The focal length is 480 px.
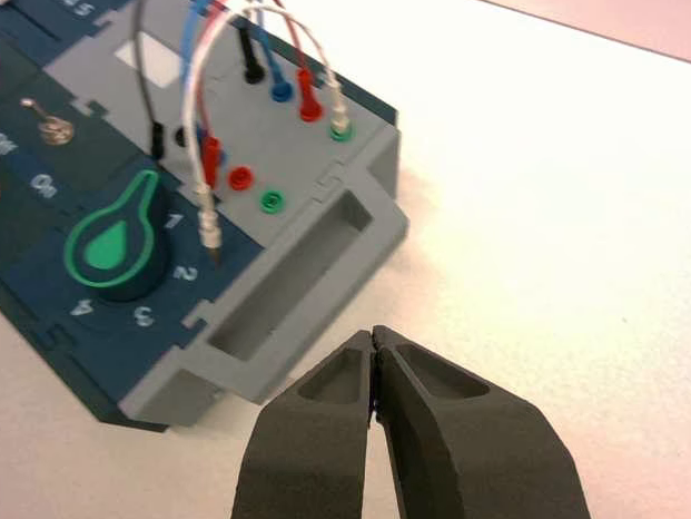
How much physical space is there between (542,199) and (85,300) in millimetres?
288

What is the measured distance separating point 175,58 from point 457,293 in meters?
0.23

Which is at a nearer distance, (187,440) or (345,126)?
(345,126)

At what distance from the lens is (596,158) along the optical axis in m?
0.34

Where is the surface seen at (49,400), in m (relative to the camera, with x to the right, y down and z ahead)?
(-0.190, 0.091, 0.301)

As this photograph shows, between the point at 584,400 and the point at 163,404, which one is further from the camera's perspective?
the point at 584,400

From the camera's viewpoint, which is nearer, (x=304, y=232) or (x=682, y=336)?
(x=304, y=232)

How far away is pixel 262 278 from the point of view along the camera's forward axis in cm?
23.0

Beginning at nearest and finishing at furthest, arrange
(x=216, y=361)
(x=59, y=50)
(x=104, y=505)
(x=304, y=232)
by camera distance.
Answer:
1. (x=216, y=361)
2. (x=304, y=232)
3. (x=104, y=505)
4. (x=59, y=50)

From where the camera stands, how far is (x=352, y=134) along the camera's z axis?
0.847 feet

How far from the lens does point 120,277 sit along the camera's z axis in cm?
21.3

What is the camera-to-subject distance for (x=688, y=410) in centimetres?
26.9

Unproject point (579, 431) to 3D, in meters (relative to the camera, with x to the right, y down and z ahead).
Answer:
(0.134, 0.099, 0.270)

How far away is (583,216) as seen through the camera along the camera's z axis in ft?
1.05

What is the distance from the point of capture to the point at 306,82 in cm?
24.3

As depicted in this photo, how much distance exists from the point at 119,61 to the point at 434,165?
21.9 centimetres

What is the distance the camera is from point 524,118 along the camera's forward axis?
0.35 m

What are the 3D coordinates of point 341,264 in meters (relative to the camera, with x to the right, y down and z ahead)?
(-0.002, 0.002, 0.229)

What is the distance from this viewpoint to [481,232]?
1.056 ft

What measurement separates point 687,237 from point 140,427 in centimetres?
35.6

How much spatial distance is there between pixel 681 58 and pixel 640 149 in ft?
0.32

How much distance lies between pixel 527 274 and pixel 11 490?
0.35 m

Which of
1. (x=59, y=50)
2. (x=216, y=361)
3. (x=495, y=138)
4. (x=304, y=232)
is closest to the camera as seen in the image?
(x=216, y=361)
